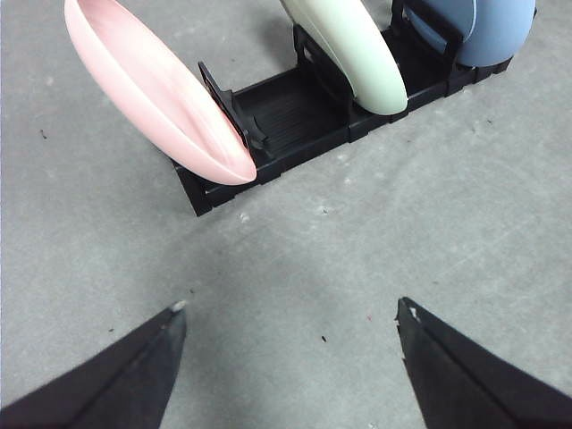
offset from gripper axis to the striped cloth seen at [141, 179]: not visible
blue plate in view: yes
